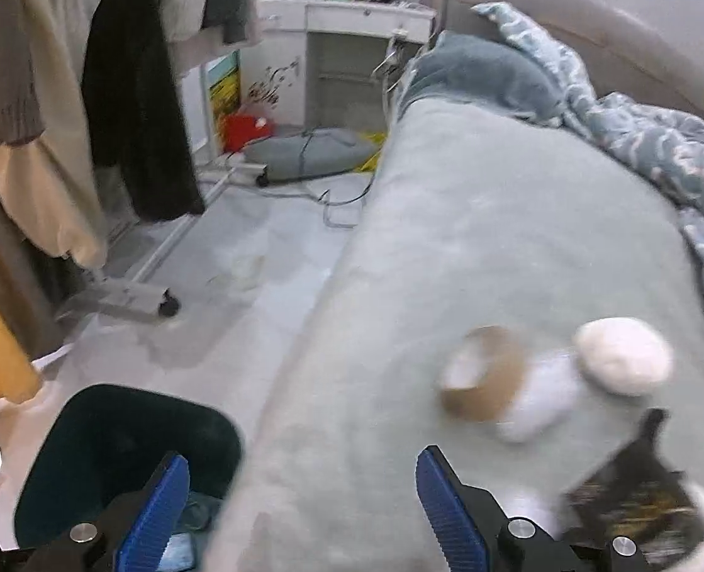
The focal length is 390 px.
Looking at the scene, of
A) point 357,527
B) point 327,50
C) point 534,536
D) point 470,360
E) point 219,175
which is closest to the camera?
point 534,536

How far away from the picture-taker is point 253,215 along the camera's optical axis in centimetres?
113.6

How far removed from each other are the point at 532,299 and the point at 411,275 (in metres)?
0.097

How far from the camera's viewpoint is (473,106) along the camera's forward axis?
789 millimetres

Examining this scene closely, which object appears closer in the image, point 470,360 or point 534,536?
point 534,536

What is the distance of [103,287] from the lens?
0.785 metres

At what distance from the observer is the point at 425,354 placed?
0.226 m

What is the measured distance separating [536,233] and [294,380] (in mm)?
282

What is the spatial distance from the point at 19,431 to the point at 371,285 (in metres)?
0.763

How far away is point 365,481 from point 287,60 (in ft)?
5.320

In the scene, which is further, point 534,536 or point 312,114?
point 312,114

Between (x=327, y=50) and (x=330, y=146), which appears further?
(x=327, y=50)

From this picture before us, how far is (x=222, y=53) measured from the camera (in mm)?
913

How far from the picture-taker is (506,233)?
1.145 ft

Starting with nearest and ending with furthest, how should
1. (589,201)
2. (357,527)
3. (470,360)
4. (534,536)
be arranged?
(534,536), (357,527), (470,360), (589,201)

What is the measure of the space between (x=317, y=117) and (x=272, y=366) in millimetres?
1350

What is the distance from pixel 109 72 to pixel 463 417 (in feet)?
2.054

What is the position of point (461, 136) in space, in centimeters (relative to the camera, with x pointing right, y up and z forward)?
(17.8, 24.2, 57.3)

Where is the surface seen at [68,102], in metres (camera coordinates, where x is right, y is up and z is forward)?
(-0.349, 0.261, 0.361)

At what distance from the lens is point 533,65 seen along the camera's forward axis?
2.844 feet

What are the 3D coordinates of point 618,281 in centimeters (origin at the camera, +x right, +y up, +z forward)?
(26.7, 1.7, 32.1)

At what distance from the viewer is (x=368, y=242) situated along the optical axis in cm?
34.7

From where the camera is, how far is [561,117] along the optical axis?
851 millimetres
